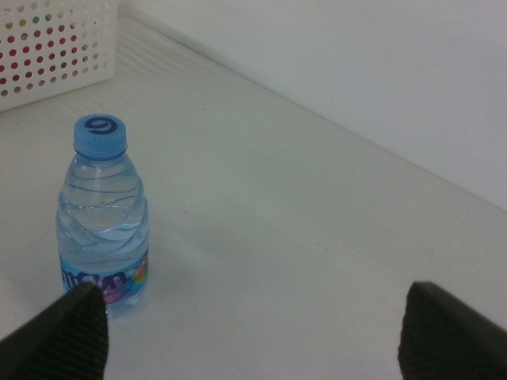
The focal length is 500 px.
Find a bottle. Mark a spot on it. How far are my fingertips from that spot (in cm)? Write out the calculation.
Where the fingertips would meet: pixel (258, 314), depth ≈ 11.9 cm
Bottle: pixel (103, 209), depth ≈ 31.7 cm
Ahead = object depth - fingertip depth = 31.7 - 11.9 = 19.8 cm
Right of the fingertips ≈ -8.8 cm
Down from the fingertips ≈ -1.4 cm
Straight-line distance = √(ahead² + right² + down²) = √(19.8² + (-8.8)² + (-1.4)²) = 21.7 cm
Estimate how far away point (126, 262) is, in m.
0.342
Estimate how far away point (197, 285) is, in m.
0.440
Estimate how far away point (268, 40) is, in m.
0.703
